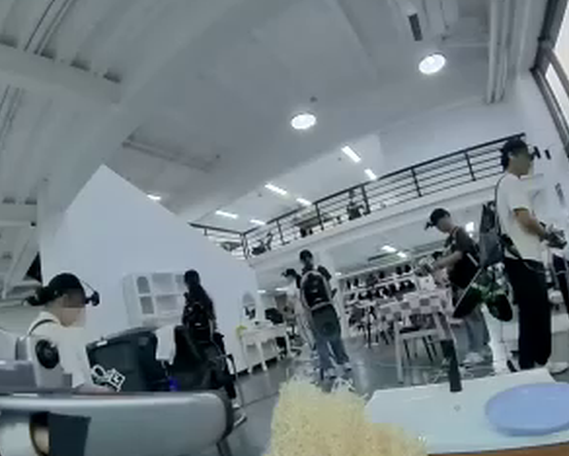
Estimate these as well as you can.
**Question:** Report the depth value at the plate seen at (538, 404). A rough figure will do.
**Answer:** ~43 centimetres

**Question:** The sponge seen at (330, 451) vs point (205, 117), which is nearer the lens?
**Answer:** the sponge seen at (330, 451)

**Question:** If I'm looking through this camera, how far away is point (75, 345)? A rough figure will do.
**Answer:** ~250 centimetres

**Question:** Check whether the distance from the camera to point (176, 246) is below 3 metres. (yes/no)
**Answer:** no

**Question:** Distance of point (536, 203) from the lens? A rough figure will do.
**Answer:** ~465 centimetres

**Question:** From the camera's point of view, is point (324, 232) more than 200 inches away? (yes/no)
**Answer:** yes

